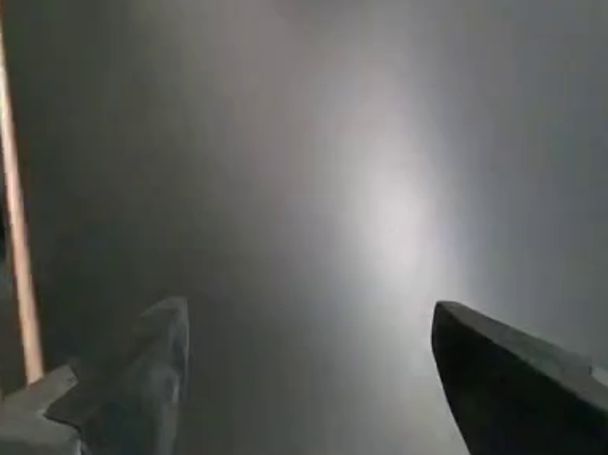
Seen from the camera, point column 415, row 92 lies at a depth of 34.7 cm.
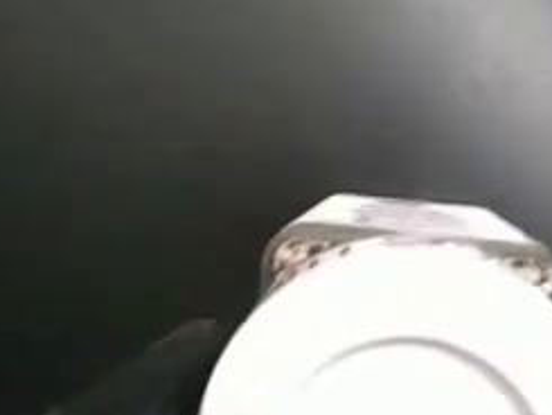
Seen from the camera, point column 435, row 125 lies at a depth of 18.3 cm.
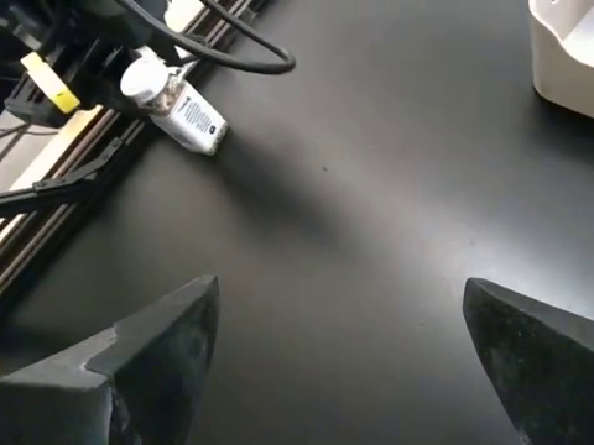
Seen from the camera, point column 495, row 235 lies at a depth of 29.7 cm.
